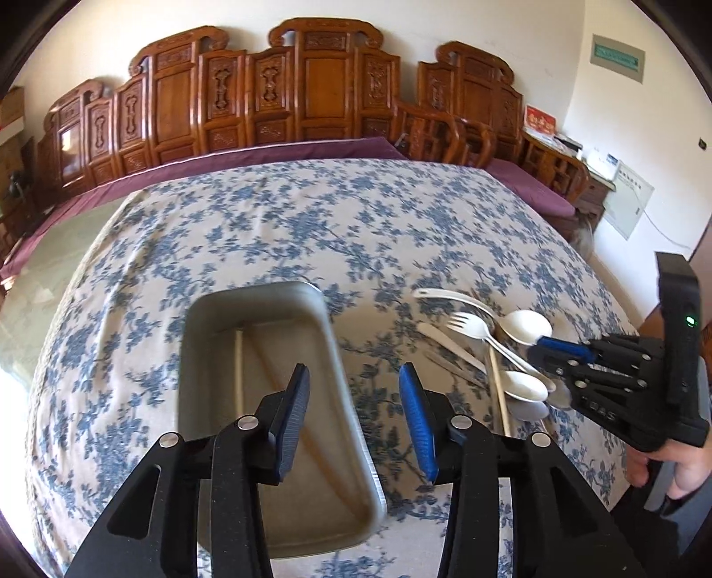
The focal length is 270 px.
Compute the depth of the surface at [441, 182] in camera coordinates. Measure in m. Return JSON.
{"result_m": 0.567}

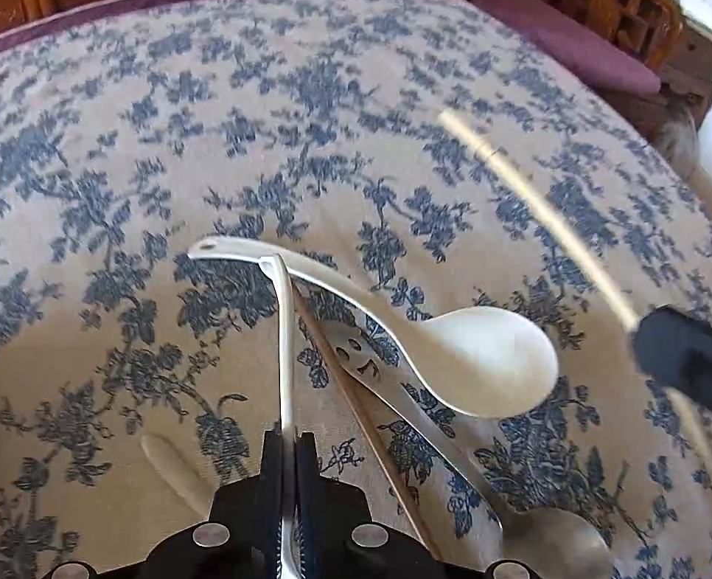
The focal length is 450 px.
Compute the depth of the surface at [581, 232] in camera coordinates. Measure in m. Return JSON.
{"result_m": 0.267}

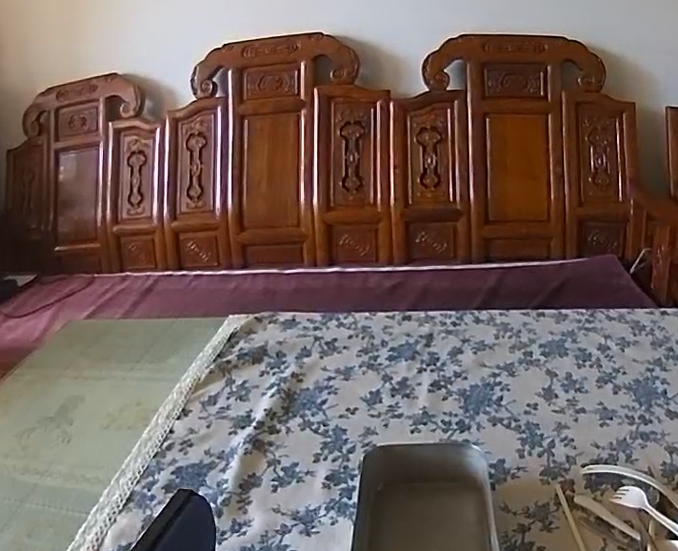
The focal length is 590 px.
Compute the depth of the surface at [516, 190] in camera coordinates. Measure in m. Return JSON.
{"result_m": 1.581}

